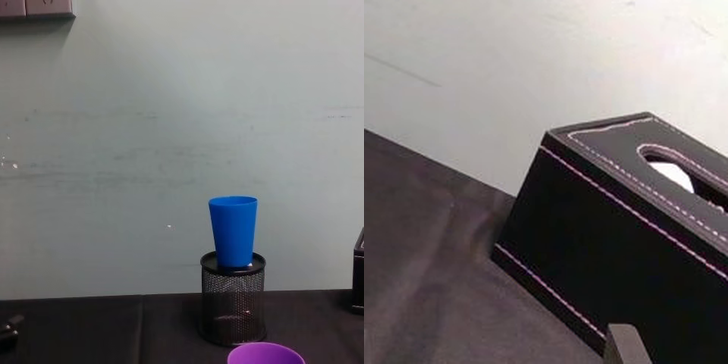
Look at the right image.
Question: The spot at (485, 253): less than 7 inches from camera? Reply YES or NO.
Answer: NO

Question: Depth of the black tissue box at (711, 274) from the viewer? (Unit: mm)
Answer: About 292 millimeters.

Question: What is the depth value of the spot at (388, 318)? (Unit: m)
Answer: Roughly 0.288 meters from the viewpoint.

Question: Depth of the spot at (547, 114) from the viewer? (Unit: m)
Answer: It's about 0.679 meters away.

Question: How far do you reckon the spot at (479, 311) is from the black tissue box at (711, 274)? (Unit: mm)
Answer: My estimate is 121 millimeters.

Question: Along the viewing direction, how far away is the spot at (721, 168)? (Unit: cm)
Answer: The camera is 40.7 centimeters from the spot at (721, 168).

